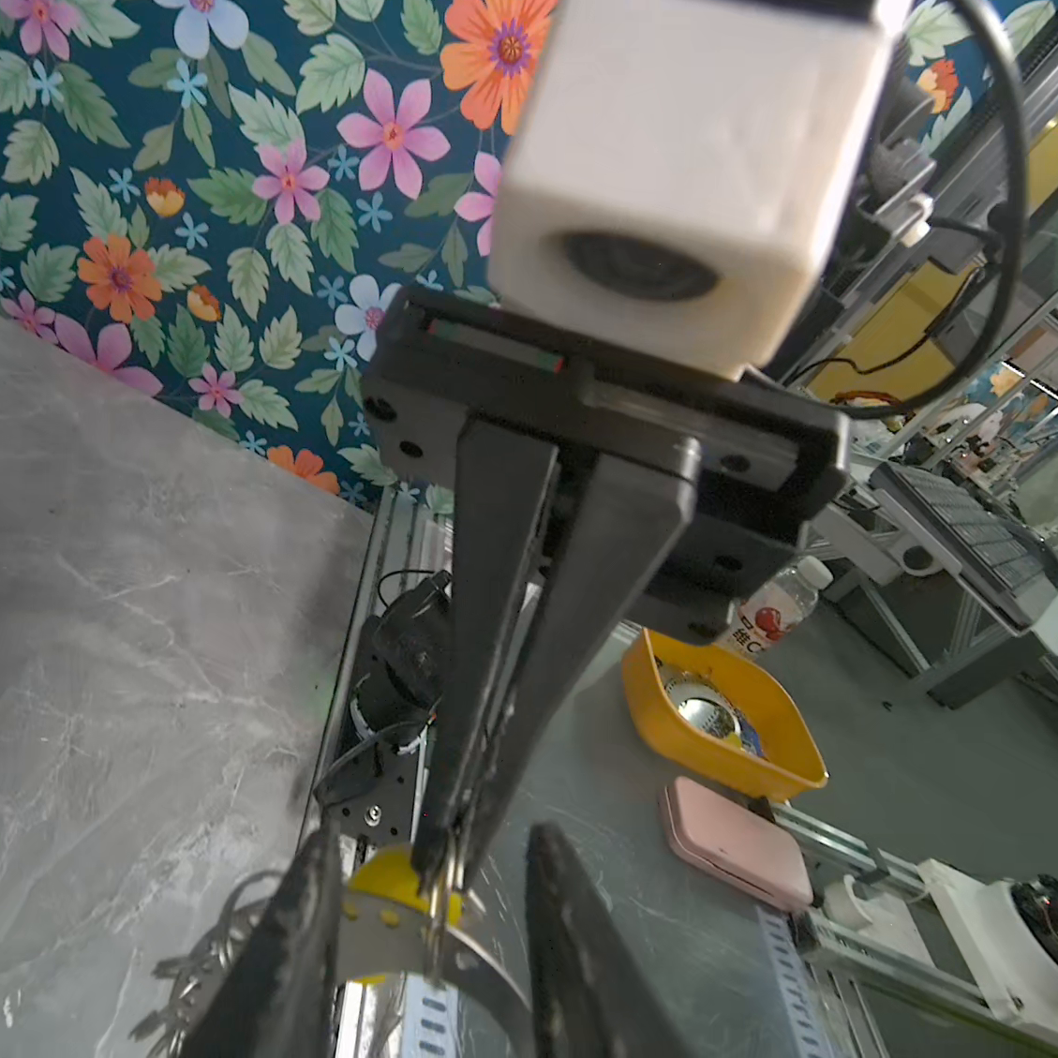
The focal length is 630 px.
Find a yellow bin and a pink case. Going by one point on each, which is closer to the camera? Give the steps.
Yellow bin: at (778, 774), depth ≈ 67.6 cm
Pink case: at (722, 837), depth ≈ 61.3 cm
Compare the depths: 61.3 < 67.6
Closer to the camera: pink case
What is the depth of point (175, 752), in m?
0.436
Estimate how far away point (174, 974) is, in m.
0.355
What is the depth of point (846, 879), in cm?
69.3
